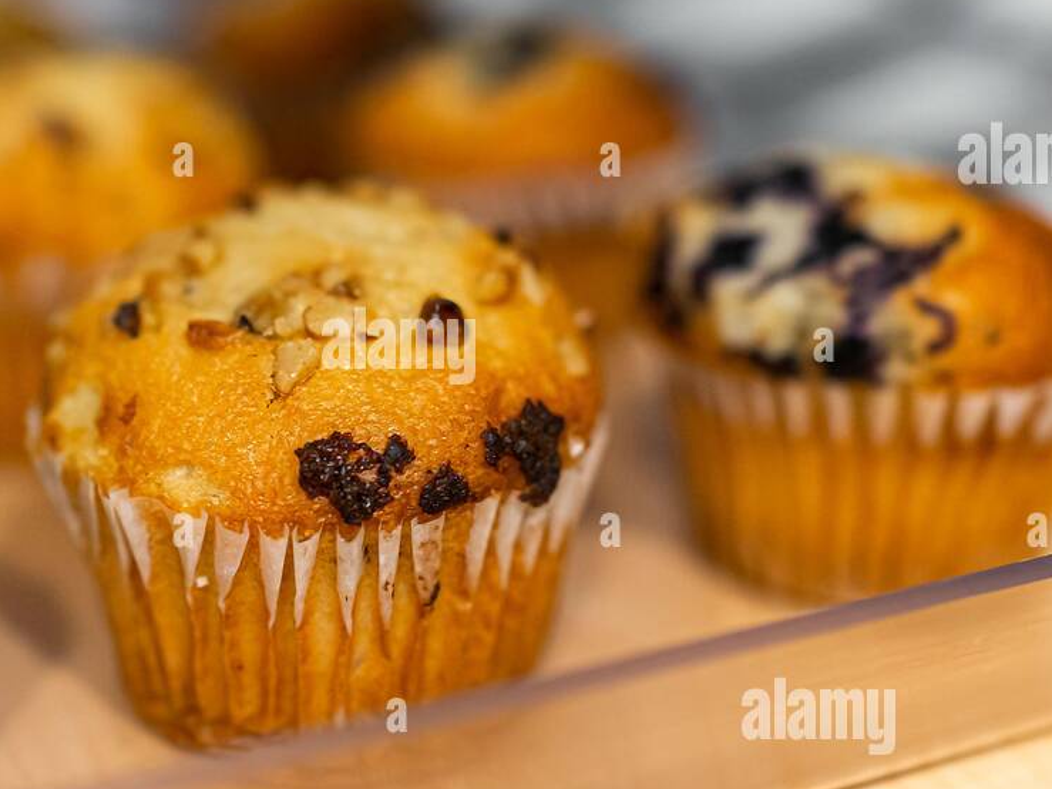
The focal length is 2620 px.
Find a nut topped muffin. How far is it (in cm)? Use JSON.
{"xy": [319, 459], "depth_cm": 32.0}
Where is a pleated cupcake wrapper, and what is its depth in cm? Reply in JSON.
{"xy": [316, 603], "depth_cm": 32.9}
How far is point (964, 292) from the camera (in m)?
0.352
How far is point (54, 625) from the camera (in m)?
0.367
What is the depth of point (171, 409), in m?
0.327
